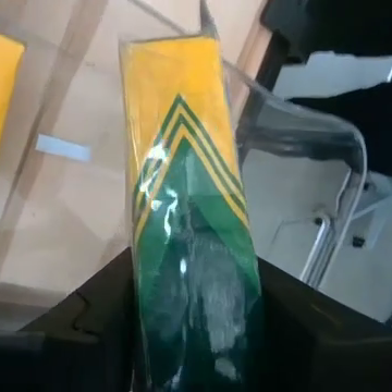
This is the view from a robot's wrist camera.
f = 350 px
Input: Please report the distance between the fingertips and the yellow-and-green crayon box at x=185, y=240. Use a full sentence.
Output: The gap between the jaw tips and the yellow-and-green crayon box at x=185, y=240 is about 3.7 cm.
